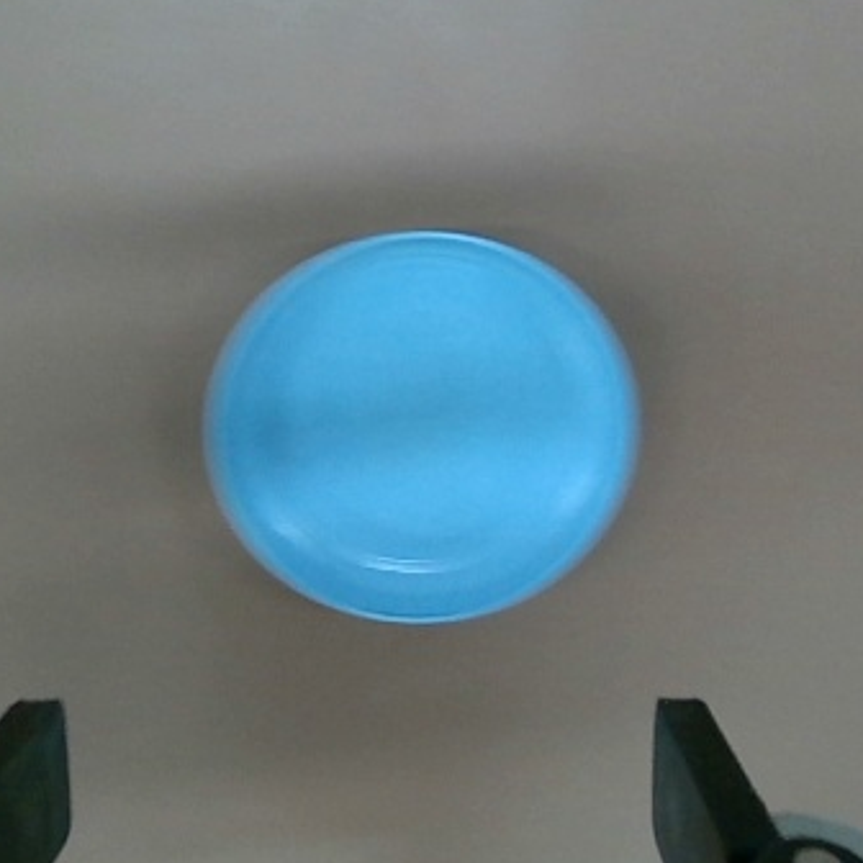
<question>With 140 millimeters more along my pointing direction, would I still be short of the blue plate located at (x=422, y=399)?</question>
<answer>Yes</answer>
